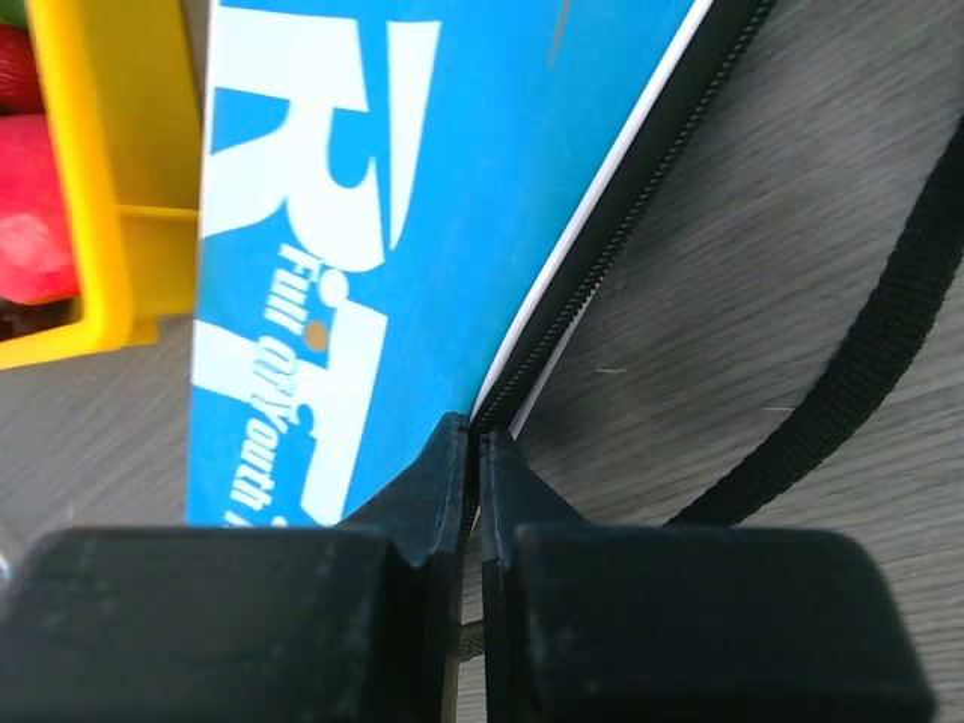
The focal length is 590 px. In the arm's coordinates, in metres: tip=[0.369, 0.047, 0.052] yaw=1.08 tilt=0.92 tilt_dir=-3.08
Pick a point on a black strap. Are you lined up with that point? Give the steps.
Black strap: pixel (884, 338)
Going straight down, the gripper lands at: (547, 407)
Error right in the image ≈ 0.085 m
Error up in the image ≈ 0.026 m
Image right, in the arm's axes = (cos(yaw), sin(yaw)) = (cos(1.08), sin(1.08)) = (0.471, 0.882)
Image up, in the arm's axes = (-sin(yaw), cos(yaw)) = (-0.882, 0.471)
Move = error right × image right + error up × image up = 0.085 × (0.471, 0.882) + 0.026 × (-0.882, 0.471) = (0.017, 0.087) m
Target = tip + move = (0.369, 0.047) + (0.017, 0.087) = (0.386, 0.134) m
Distance to move = √(0.017² + 0.087²) = 0.089 m
Lined up (within 0.02 m)? 0.089 ≥ 0.02, so no
